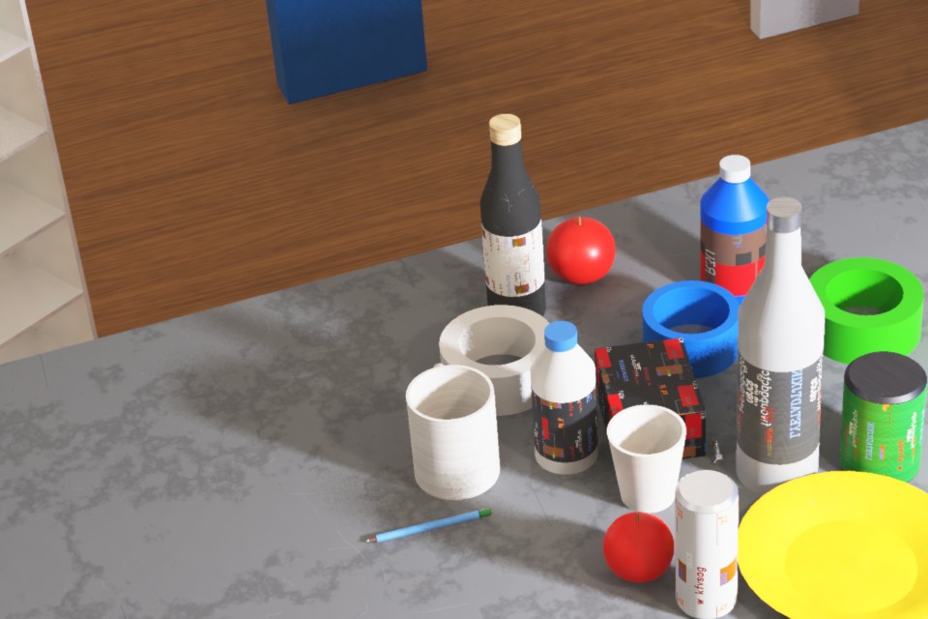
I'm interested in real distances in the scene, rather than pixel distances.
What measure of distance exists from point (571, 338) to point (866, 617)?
14.17 inches

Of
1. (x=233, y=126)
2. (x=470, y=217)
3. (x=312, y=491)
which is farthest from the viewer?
(x=233, y=126)

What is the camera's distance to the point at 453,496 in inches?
80.28

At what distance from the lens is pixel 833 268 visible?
2.204 metres

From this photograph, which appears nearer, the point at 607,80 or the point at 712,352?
the point at 712,352

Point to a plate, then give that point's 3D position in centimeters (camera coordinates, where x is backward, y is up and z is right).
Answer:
(839,547), at (-195.2, -21.3, 33.6)

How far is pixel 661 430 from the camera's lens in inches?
79.32

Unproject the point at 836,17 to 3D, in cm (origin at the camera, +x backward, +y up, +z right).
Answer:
(-447.3, 59.8, 76.4)

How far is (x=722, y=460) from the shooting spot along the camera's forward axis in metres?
2.050

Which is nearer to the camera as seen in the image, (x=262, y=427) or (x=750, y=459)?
(x=750, y=459)

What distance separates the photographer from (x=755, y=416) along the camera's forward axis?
1.966 m

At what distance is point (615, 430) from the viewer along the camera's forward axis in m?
2.000

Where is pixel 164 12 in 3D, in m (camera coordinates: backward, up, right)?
(-4.694, 0.640, -0.644)

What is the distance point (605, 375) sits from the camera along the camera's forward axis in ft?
6.828

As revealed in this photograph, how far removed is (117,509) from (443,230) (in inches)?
77.86

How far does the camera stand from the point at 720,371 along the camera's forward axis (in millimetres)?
2162

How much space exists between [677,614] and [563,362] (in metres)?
0.253

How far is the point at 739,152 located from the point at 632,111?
25.2 cm
